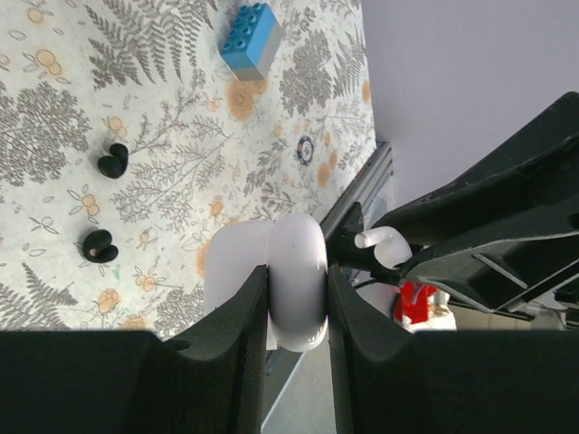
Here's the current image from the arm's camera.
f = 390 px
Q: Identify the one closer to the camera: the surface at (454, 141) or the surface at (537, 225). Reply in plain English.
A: The surface at (537, 225), it seems.
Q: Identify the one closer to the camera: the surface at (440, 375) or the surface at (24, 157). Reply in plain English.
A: The surface at (440, 375), it seems.
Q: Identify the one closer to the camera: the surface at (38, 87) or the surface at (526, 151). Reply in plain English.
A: The surface at (526, 151), it seems.
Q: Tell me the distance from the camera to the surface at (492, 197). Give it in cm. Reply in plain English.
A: Maybe 18.7 centimetres.
